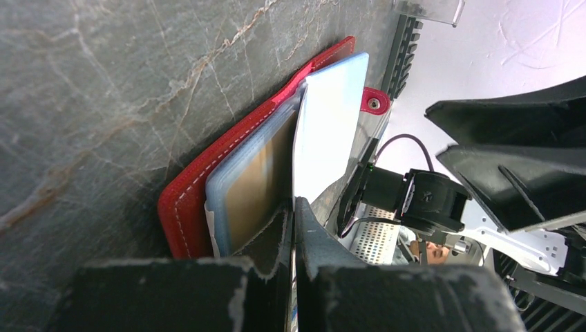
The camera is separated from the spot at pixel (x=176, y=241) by 8.0cm.
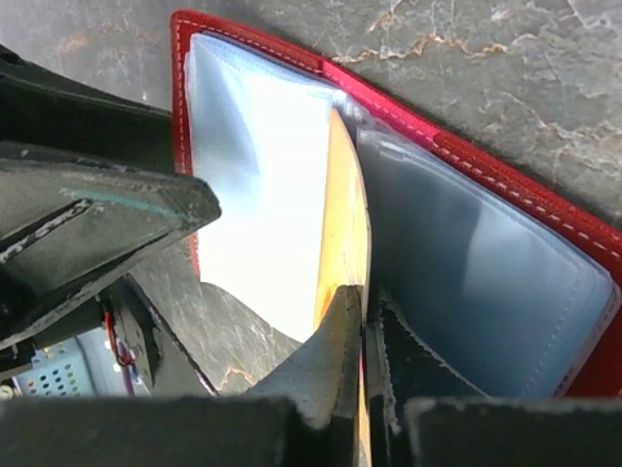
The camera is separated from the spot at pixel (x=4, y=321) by 18.2cm.
